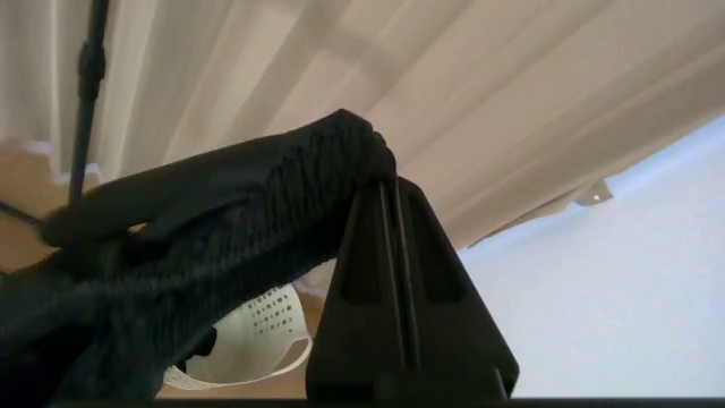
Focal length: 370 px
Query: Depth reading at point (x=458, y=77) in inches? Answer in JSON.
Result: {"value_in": 28.2}
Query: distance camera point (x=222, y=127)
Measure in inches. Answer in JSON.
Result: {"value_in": 38.2}
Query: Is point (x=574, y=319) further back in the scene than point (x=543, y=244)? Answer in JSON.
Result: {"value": false}
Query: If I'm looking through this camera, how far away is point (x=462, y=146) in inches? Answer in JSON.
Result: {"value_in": 33.0}
